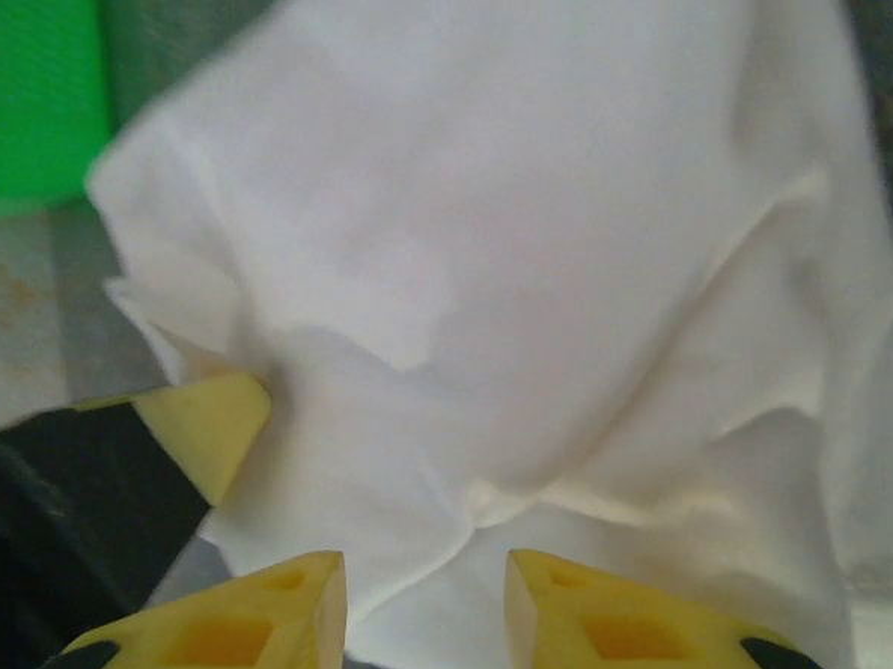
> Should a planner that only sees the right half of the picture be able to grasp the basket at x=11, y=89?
no
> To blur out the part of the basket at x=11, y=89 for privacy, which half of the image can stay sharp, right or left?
right
